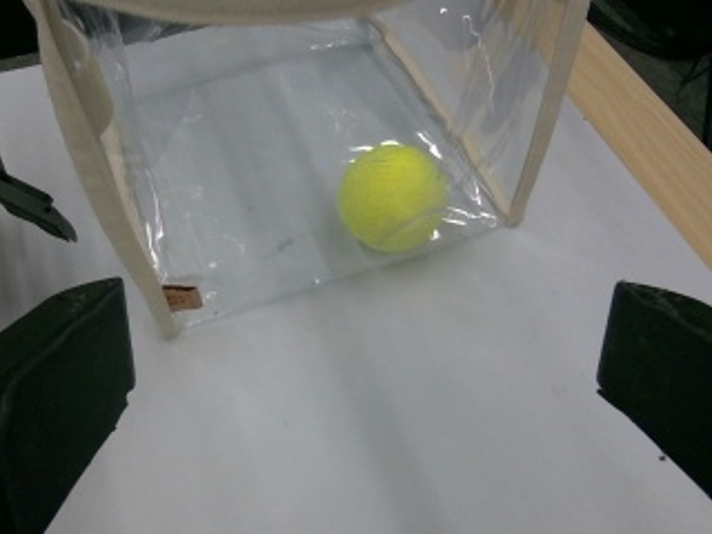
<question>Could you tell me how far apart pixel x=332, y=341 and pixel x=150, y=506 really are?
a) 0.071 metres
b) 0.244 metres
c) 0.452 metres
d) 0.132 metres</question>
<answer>d</answer>
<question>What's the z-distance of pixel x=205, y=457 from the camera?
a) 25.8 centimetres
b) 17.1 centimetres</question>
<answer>a</answer>
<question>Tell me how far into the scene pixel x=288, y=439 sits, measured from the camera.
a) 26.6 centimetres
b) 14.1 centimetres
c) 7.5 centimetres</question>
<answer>a</answer>
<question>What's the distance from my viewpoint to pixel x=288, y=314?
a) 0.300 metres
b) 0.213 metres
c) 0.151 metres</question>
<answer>a</answer>
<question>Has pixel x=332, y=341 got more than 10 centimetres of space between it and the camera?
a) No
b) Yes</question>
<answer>b</answer>
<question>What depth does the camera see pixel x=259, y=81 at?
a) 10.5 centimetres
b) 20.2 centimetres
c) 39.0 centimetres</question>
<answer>c</answer>
